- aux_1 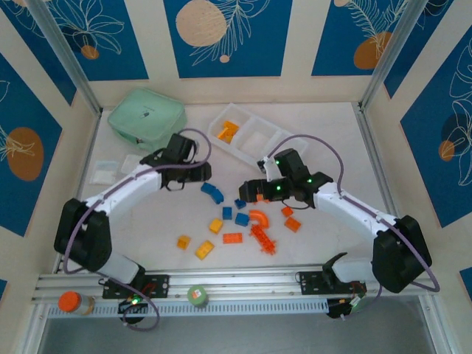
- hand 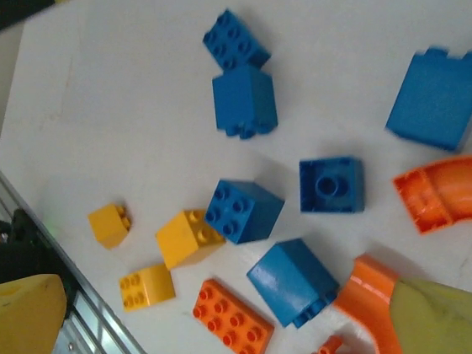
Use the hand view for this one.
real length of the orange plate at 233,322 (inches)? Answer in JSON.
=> {"answer_in": 2.5}
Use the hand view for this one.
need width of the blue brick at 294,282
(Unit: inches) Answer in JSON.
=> {"answer_in": 1.6}
